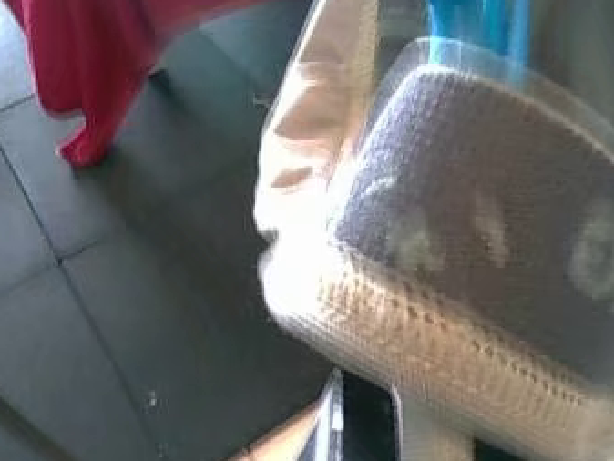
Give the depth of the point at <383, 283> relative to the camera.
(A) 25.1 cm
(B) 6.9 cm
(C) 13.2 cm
(B) 6.9 cm
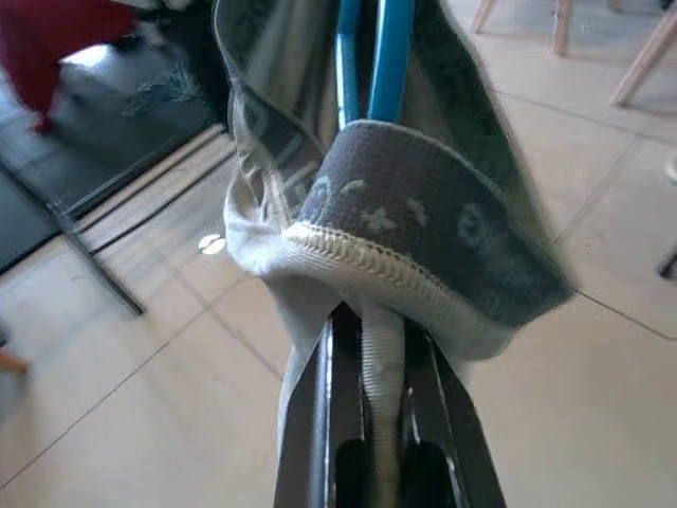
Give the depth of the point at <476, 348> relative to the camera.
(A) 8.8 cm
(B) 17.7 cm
(A) 8.8 cm
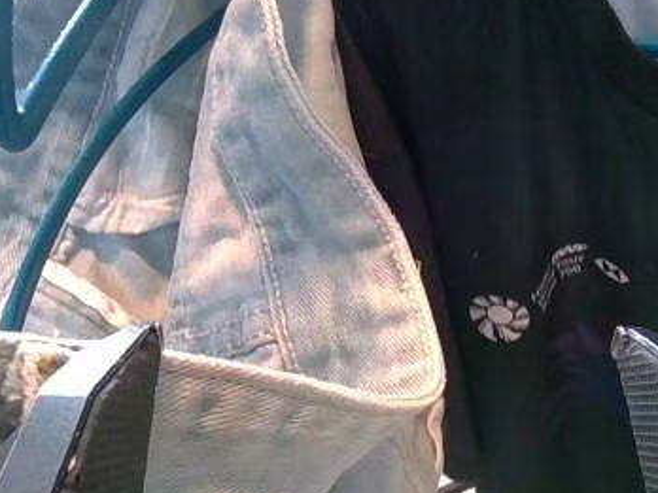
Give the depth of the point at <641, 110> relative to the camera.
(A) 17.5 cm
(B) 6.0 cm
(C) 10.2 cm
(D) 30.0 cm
(D) 30.0 cm
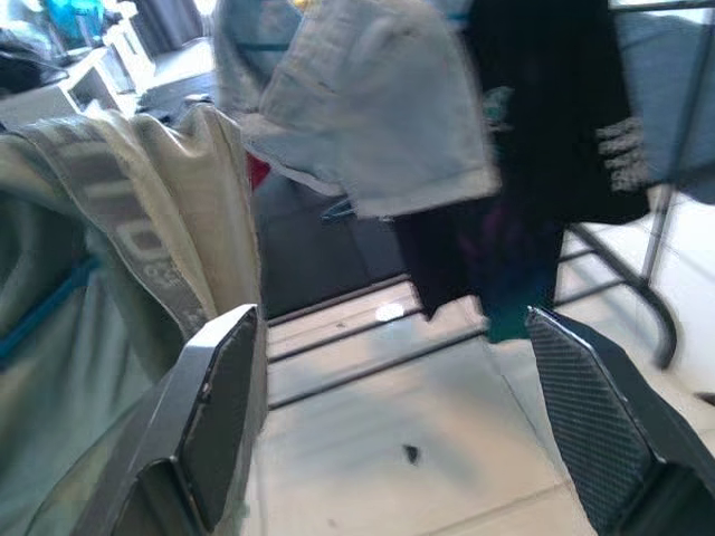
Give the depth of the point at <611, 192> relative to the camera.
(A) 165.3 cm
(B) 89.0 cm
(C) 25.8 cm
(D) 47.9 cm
(D) 47.9 cm
